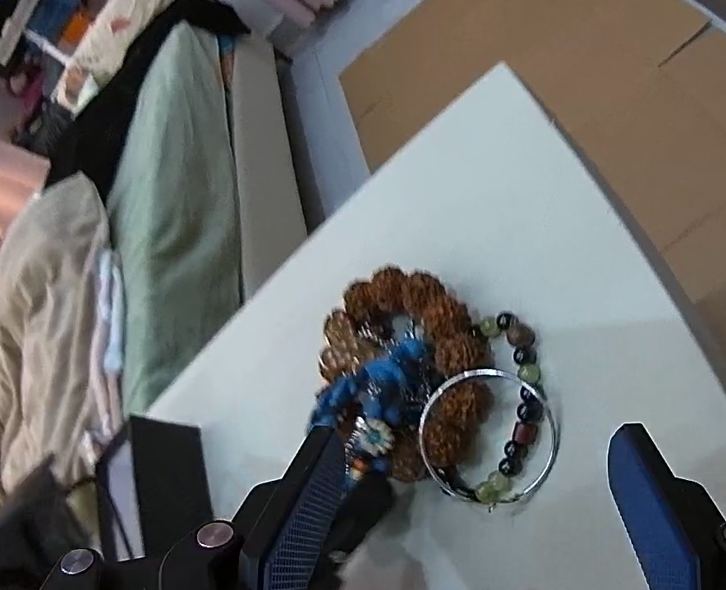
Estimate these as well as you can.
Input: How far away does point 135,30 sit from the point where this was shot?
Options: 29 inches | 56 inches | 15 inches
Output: 56 inches
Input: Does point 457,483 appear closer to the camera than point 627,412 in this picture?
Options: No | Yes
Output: No
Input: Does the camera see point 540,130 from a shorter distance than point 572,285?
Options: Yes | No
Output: No
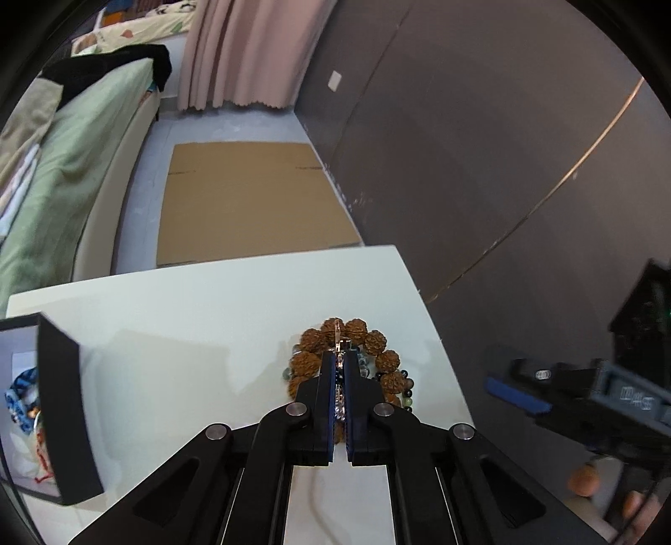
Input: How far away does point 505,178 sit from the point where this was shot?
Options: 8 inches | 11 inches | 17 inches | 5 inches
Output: 17 inches
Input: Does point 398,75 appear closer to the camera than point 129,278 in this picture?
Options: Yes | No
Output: No
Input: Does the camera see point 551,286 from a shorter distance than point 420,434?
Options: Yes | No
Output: No
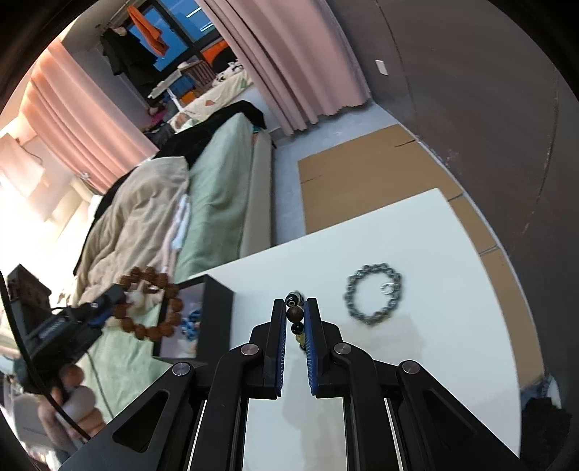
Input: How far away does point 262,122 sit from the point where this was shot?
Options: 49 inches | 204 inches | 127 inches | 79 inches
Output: 49 inches
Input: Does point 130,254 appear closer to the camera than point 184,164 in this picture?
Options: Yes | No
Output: Yes
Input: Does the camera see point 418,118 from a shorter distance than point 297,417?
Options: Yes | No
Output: No
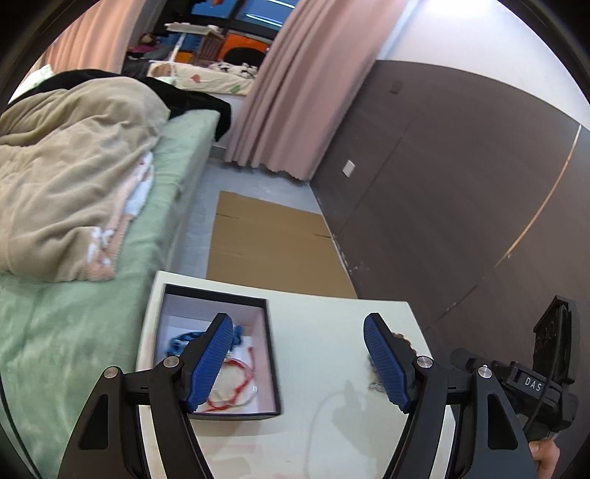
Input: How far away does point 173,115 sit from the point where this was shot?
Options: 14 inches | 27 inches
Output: 27 inches
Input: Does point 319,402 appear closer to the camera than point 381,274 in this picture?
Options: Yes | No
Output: Yes
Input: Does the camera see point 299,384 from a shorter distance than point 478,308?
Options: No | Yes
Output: Yes
